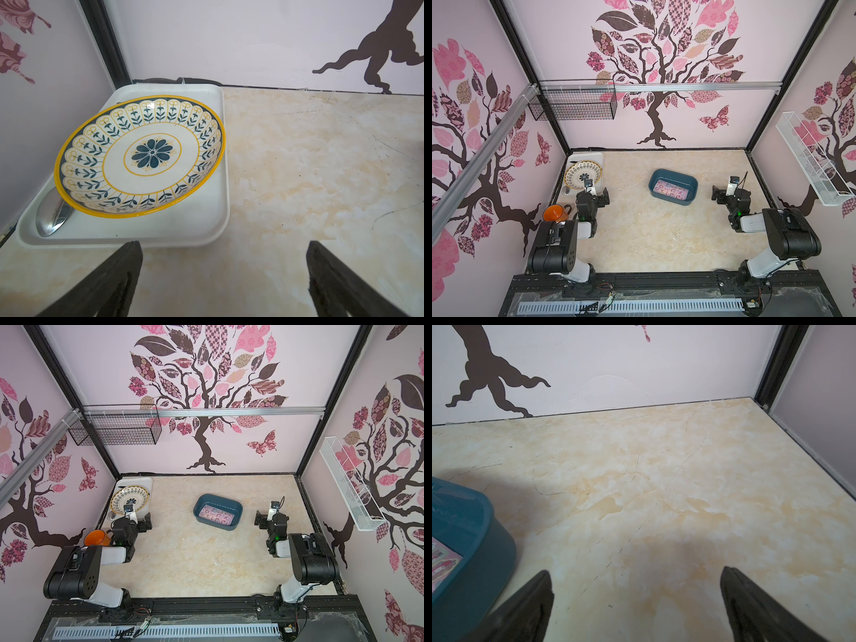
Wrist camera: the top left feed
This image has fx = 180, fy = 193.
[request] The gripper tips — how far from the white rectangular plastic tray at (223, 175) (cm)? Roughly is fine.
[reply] about 14 cm
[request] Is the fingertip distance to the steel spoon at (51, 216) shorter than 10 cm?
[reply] no
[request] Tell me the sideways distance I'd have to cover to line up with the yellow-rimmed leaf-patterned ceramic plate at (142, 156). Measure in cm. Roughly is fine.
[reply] left by 10 cm
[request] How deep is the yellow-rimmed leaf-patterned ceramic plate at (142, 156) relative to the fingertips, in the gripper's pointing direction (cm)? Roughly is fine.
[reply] about 15 cm
